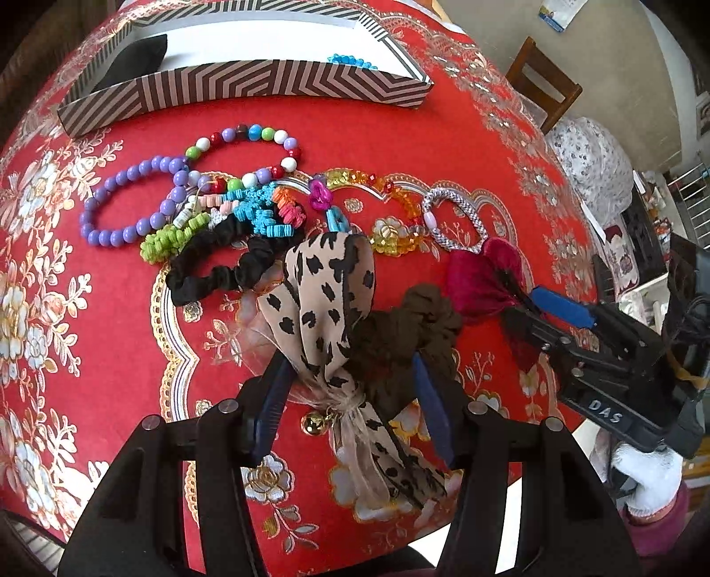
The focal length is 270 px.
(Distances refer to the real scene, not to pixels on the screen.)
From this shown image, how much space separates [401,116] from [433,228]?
0.125 meters

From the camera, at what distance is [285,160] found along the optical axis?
149 mm

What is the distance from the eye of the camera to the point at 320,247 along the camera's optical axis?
92mm

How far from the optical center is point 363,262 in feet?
0.310

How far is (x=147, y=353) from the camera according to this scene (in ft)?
0.341

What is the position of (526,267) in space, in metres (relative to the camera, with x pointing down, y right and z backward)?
(-0.021, 0.158, -0.210)

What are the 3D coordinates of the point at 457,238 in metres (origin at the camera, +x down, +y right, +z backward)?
(-0.038, 0.077, -0.187)

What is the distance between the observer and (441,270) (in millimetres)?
173

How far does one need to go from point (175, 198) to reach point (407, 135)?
0.186 meters

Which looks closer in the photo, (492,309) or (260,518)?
(260,518)

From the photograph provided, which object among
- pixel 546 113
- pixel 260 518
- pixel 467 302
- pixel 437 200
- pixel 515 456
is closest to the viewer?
pixel 515 456

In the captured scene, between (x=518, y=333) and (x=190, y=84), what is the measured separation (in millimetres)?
282

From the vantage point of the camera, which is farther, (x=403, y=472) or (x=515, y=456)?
(x=403, y=472)

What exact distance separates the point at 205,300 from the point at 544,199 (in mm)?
369

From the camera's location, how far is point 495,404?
159mm

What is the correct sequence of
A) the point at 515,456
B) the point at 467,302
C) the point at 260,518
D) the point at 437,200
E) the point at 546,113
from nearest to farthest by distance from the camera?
the point at 515,456 → the point at 260,518 → the point at 467,302 → the point at 437,200 → the point at 546,113

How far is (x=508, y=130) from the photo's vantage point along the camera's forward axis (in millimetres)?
301

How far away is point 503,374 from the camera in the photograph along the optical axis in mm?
168

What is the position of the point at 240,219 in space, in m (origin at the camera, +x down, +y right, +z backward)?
(-0.035, -0.054, -0.124)

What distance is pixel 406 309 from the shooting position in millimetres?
136

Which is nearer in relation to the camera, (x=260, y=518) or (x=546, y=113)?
(x=260, y=518)

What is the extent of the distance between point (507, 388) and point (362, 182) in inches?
6.96

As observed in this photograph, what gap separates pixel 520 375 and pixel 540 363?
0.032 metres
